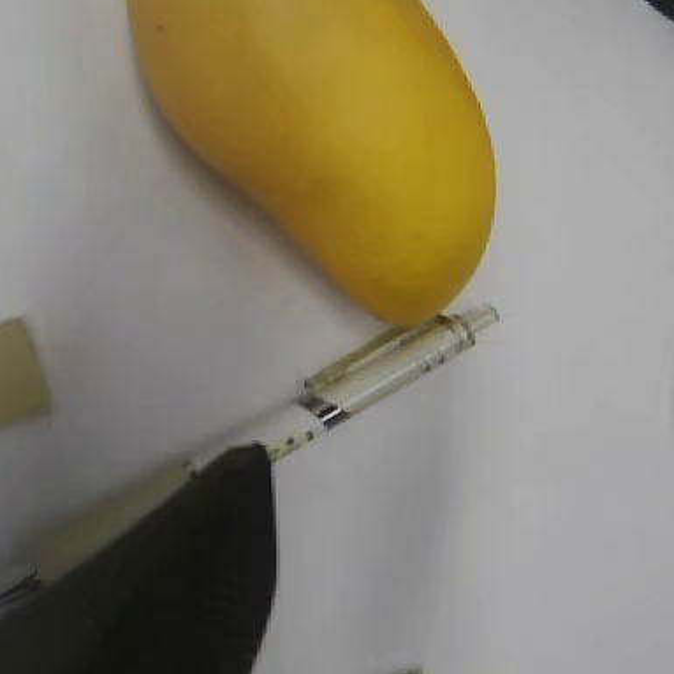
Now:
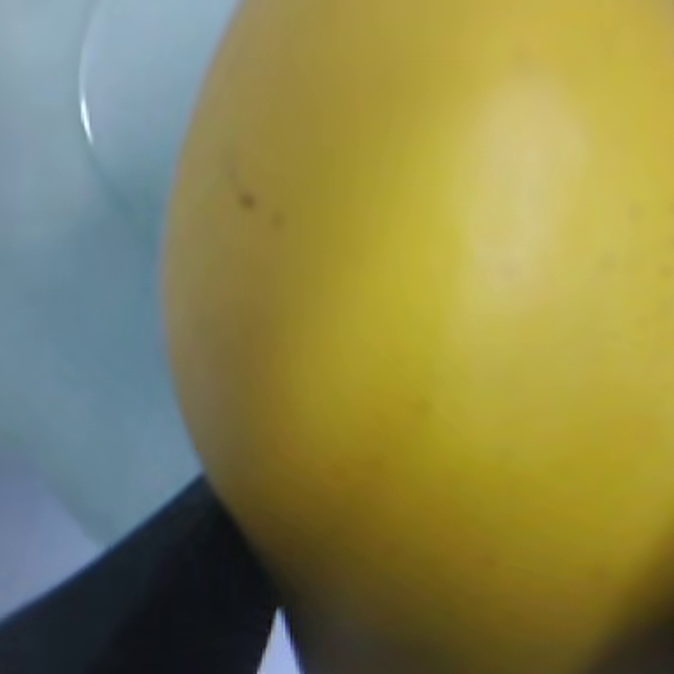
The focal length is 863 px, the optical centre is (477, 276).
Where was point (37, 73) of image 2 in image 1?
out of view
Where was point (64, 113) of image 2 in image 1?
out of view
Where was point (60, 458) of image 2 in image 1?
out of view
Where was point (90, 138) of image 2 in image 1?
out of view
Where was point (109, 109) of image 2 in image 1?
out of view
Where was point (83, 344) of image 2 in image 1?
out of view
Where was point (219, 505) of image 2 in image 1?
on the gripper
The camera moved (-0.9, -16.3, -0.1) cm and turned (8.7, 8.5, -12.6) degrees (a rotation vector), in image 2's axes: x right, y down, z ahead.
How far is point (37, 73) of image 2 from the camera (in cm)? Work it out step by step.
Same point in image 1: out of view, so can't triangulate
Depth by eye ≈ 20.4 cm
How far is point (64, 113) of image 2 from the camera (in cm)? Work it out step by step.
Same point in image 1: out of view, so can't triangulate
Depth by eye ≈ 20.8 cm
